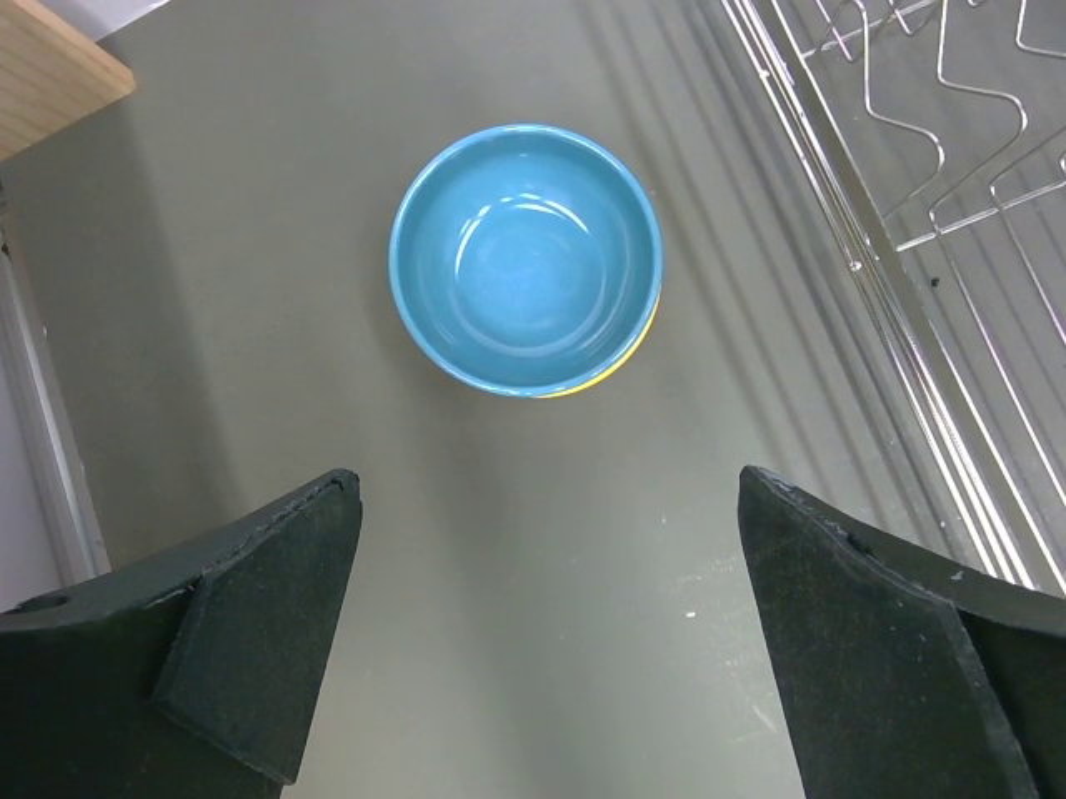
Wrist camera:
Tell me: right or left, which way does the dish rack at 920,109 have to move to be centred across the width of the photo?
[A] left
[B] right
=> [A]
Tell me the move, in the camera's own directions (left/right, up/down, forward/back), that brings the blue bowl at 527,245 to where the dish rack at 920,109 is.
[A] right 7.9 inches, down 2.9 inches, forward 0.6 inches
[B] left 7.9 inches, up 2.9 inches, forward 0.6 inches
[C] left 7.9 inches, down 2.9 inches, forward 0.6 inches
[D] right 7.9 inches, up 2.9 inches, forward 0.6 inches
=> [D]
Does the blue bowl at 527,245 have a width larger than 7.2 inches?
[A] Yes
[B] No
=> [B]
